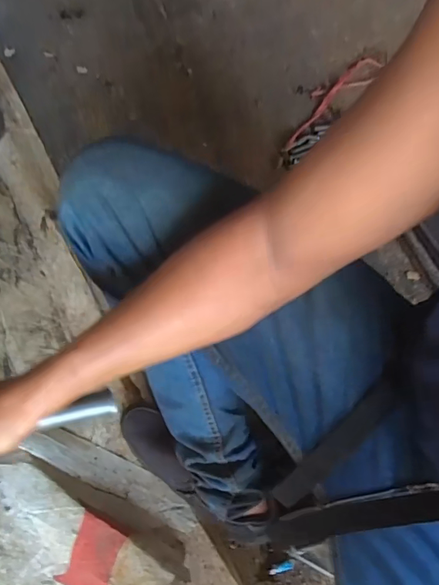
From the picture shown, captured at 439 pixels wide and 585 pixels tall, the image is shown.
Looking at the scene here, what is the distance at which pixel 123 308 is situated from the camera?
36.9 cm

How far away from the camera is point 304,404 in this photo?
0.413 metres

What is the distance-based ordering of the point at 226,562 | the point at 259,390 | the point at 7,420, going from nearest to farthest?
the point at 7,420, the point at 259,390, the point at 226,562

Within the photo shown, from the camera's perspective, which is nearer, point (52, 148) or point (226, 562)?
point (226, 562)

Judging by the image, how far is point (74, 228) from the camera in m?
0.443

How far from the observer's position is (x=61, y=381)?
13.57 inches

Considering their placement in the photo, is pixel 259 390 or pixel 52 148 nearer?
pixel 259 390

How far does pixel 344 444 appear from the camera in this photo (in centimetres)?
40.5

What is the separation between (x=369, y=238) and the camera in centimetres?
32.2

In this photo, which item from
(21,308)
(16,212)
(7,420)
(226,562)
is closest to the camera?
(7,420)

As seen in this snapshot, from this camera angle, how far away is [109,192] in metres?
0.417

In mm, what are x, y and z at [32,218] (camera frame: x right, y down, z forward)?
(-352, -127, 853)

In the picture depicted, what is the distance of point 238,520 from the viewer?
0.538 metres

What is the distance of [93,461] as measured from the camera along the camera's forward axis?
2.047 feet

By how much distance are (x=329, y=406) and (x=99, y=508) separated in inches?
14.32

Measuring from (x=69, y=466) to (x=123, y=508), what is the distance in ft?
0.335

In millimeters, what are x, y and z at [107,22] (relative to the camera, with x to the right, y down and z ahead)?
(-272, -591, 1182)

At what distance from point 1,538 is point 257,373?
44.3 cm

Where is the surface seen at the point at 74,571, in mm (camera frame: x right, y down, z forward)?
(-191, 369, 516)

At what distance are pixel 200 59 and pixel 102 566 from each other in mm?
1053

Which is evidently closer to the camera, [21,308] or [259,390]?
[259,390]

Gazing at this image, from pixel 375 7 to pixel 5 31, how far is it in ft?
2.815

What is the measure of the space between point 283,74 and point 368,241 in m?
0.917
